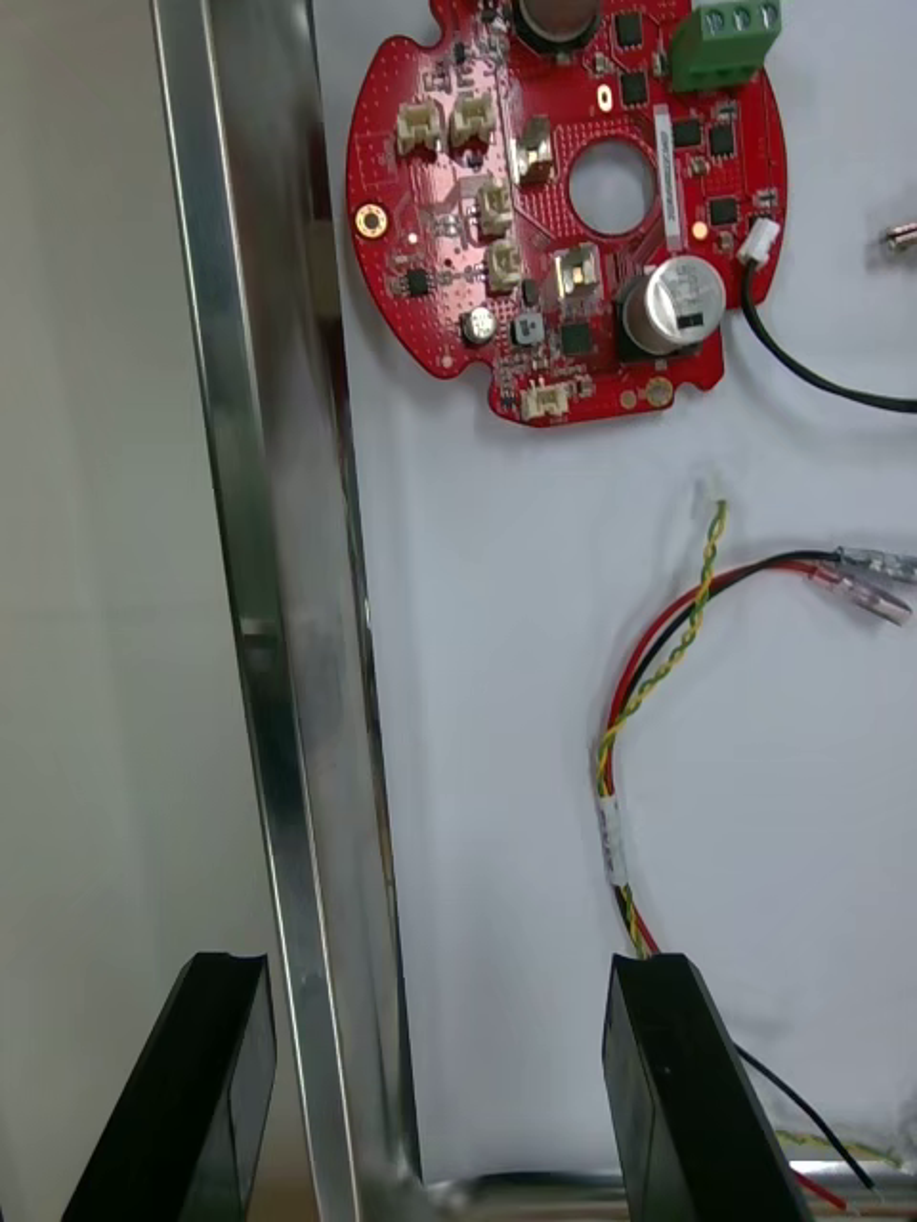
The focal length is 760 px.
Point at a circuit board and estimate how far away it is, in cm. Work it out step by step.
Position in the image: (459, 205)
Opposite edges: (350, 212), (784, 212)
Apparent span = 784 − 350 = 434 px
Physical span ≈ 8.9 cm
Depth = focal length × physical span / apparent span = 760 × 8.9 / 434 = 15.6 cm
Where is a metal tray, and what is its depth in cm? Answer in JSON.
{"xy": [319, 715], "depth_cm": 15.9}
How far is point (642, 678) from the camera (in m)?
0.177
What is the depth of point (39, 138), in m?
0.162
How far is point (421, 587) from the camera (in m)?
0.176
